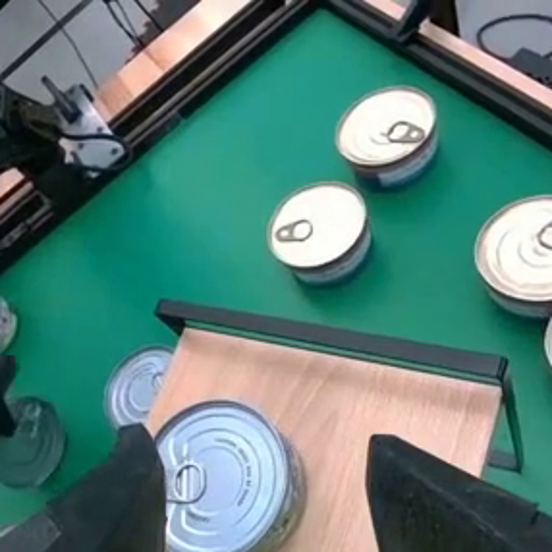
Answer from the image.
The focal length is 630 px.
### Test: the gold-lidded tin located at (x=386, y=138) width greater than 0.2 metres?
no

